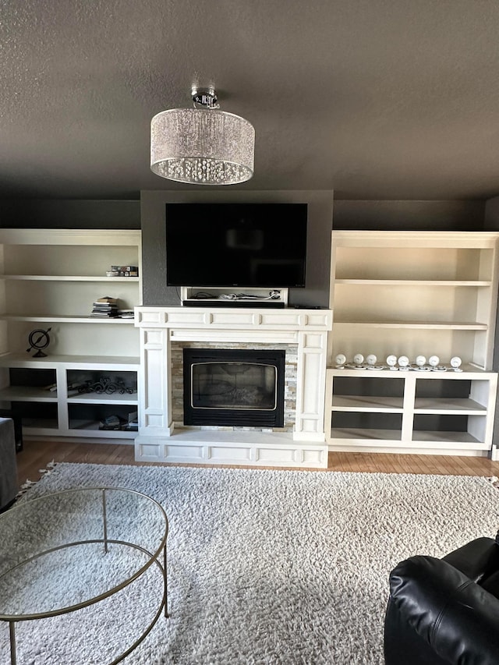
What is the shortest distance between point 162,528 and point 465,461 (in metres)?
3.00

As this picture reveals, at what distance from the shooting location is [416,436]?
4102 mm

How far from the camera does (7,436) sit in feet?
9.89

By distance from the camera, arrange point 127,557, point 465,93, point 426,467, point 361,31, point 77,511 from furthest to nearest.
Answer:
point 426,467, point 77,511, point 127,557, point 465,93, point 361,31

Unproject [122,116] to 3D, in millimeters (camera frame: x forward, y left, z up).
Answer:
(2062, 635, 1076)

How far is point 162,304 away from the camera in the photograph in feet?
12.7

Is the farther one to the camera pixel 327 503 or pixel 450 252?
pixel 450 252

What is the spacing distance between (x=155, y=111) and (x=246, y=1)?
3.09 ft

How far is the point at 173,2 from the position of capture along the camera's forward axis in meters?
1.18

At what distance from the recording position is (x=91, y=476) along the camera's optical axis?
3.43 meters

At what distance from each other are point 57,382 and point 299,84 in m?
3.57

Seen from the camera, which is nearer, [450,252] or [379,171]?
[379,171]

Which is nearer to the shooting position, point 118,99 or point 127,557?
point 118,99

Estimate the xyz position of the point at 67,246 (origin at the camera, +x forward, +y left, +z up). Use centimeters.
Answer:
(440, 193, 91)

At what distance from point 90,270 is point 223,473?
2.55 meters

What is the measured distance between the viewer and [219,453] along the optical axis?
12.2ft

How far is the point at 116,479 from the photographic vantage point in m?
3.38

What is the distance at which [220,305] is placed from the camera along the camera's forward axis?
3.76 meters

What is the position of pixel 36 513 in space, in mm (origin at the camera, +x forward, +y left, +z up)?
(2676, 1378, -1169)

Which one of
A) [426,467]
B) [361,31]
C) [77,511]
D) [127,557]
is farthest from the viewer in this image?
[426,467]

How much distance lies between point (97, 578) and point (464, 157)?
3.23 meters

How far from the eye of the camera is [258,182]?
3.39m

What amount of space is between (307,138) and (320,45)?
95 cm
